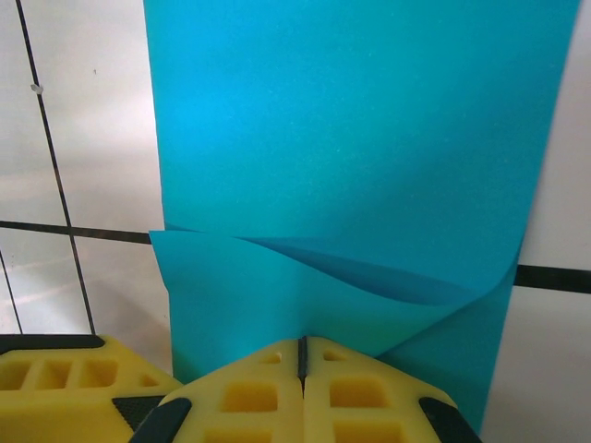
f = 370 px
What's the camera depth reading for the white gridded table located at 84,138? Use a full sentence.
The camera sees the white gridded table located at 84,138 at a depth of 13.5 cm.
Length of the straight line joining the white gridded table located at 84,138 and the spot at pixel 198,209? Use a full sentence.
Between the white gridded table located at 84,138 and the spot at pixel 198,209, the distance is 6.4 cm.
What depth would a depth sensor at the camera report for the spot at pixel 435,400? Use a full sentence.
The estimated depth of the spot at pixel 435,400 from the camera is 6.1 cm.
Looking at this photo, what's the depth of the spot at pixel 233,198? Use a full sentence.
The range from the camera to the spot at pixel 233,198 is 9.8 cm.
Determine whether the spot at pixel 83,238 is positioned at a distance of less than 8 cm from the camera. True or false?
False.
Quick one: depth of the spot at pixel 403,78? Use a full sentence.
The depth of the spot at pixel 403,78 is 6.7 cm.
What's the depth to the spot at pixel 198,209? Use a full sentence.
Along the camera's viewing axis, the spot at pixel 198,209 is 10.7 cm out.
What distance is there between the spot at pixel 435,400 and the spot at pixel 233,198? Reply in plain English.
Straight-line distance, the spot at pixel 435,400 to the spot at pixel 233,198: 6.6 cm.
